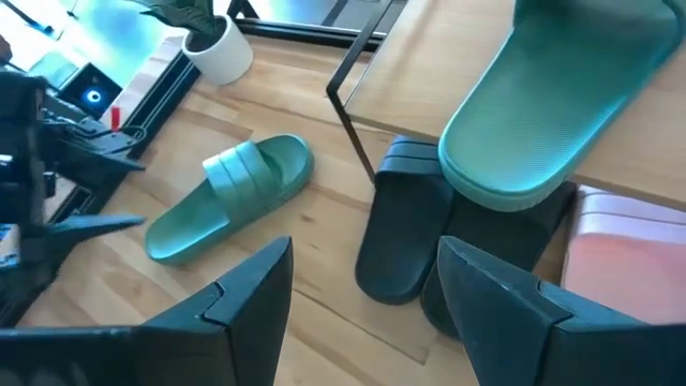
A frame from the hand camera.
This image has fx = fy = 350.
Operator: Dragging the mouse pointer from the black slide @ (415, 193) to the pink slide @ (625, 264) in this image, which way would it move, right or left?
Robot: right
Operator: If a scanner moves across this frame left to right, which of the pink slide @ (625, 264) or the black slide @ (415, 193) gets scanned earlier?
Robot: the black slide
